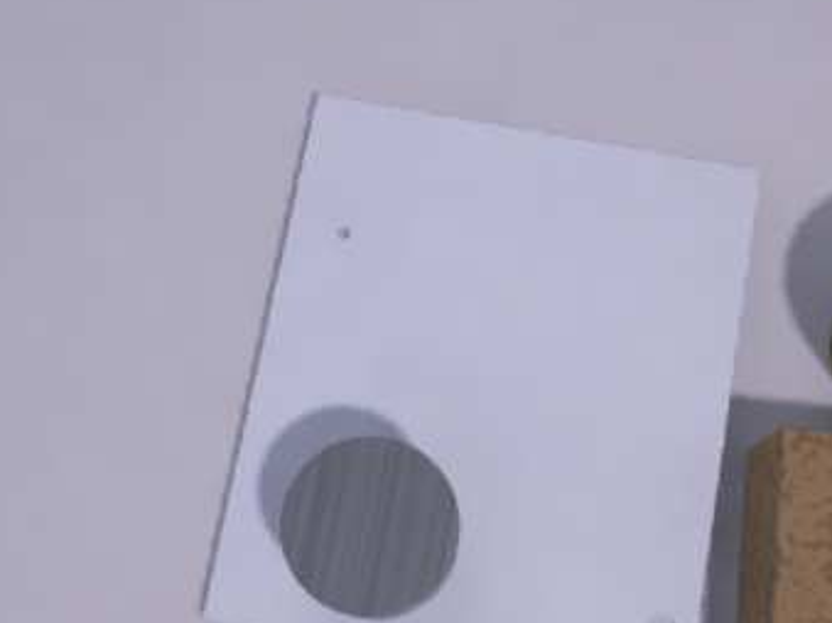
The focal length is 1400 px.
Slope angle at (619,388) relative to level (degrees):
0
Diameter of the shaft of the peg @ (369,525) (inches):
2.0
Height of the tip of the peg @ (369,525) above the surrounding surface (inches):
1.8
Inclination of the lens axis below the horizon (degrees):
76
